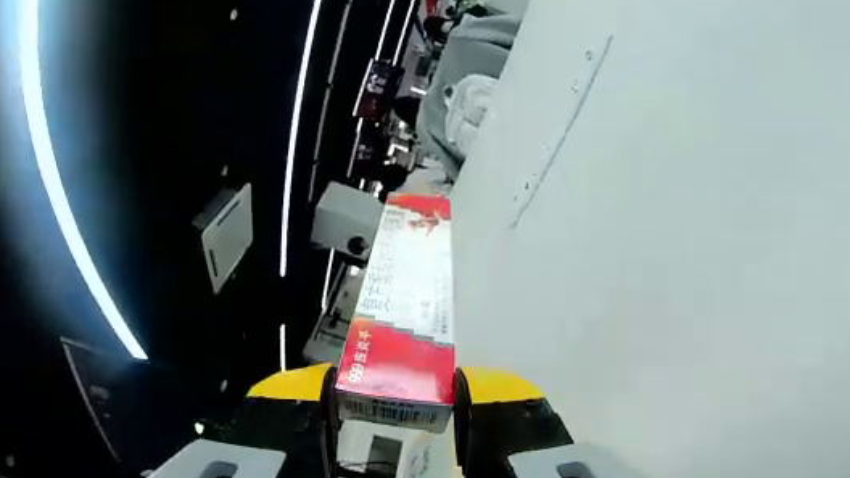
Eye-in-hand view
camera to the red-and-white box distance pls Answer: ~0.106 meters
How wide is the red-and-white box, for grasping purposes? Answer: ~0.037 meters
